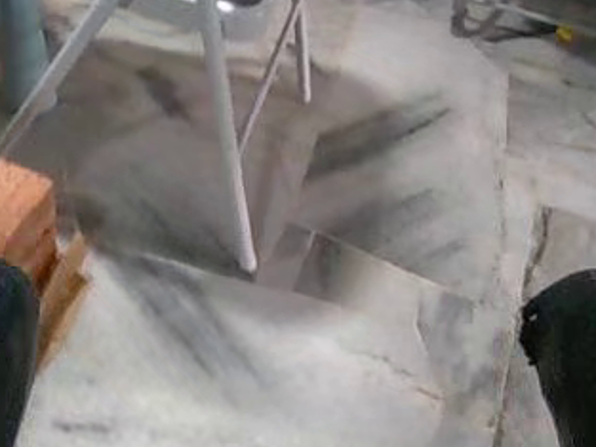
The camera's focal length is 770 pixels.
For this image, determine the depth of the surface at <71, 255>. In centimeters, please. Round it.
The surface at <71, 255> sits about 99 cm away.
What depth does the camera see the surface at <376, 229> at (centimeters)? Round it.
The surface at <376, 229> sits about 121 cm away.
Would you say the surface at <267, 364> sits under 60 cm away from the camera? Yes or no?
No
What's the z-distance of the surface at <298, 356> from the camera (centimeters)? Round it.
The camera is 102 cm from the surface at <298, 356>.
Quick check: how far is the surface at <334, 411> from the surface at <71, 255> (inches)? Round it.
It comes to 16 in.
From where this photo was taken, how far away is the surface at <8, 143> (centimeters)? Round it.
Approximately 100 cm.
